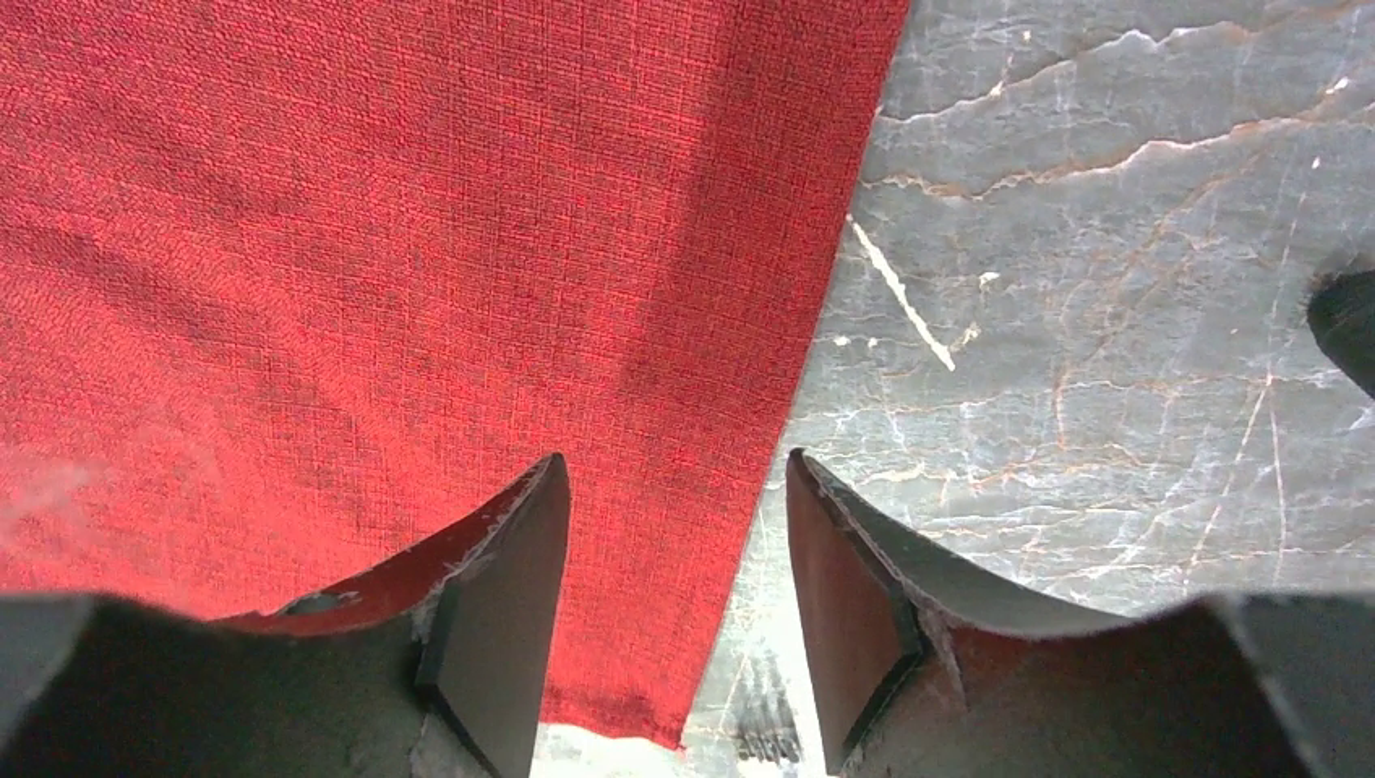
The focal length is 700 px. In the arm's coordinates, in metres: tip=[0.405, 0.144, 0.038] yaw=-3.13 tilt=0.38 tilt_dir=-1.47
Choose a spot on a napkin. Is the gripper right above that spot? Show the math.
Napkin: pixel (404, 243)
Spot straight below the gripper: (681, 402)
Offset right in the image ≈ -0.062 m
Offset up in the image ≈ 0.040 m
Image right, in the arm's axes = (cos(yaw), sin(yaw)) = (cos(-3.13), sin(-3.13)) = (-1.000, -0.012)
Image up, in the arm's axes = (-sin(yaw), cos(yaw)) = (0.012, -1.000)
Move = offset right × image right + offset up × image up = -0.062 × (-1.000, -0.012) + 0.040 × (0.012, -1.000) = (0.062, -0.039) m
Goal = tip + move = (0.405, 0.144) + (0.062, -0.039) = (0.467, 0.105) m
Distance to move = √(0.062² + (-0.039)²) = 0.073 m
Lined up (within 0.02 m)? 0.073 ≥ 0.02, so no
